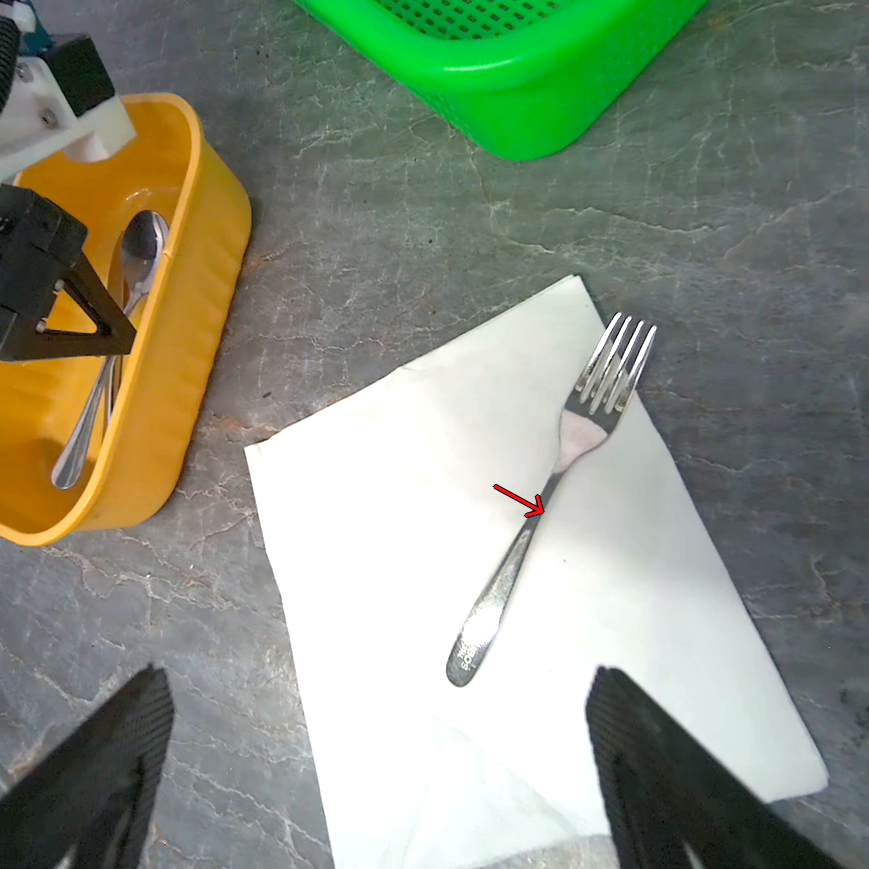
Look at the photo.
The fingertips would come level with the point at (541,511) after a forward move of 111 millimeters.
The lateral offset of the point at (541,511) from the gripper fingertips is 74 millimeters to the right.
